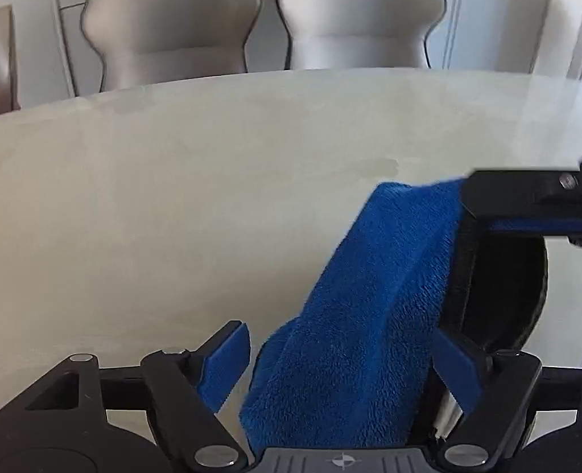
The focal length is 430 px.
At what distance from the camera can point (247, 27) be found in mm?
906

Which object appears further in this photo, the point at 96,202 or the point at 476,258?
the point at 96,202

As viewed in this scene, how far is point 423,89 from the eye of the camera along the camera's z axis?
49.7 centimetres

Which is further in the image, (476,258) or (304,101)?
(304,101)

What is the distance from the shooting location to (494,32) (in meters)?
1.15

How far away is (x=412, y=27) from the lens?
0.96 m

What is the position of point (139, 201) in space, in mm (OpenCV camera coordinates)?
(-129, -29, 339)

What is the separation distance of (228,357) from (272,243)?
184 millimetres

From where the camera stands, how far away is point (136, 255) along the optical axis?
0.29 m

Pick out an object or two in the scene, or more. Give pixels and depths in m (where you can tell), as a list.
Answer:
- blue towel (363, 303)
- pale marble desk (112, 217): 0.326 m

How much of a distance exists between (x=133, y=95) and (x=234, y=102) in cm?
14.7

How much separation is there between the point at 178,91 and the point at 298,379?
43.0 centimetres

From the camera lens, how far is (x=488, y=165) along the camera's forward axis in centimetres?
37.3

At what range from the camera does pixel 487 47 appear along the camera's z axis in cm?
118.1

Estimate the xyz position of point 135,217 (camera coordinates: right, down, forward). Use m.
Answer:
(-0.127, -0.015, 0.325)

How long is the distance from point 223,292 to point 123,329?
0.229 feet

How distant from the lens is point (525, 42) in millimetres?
1160

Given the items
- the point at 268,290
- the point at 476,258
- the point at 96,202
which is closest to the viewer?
the point at 476,258
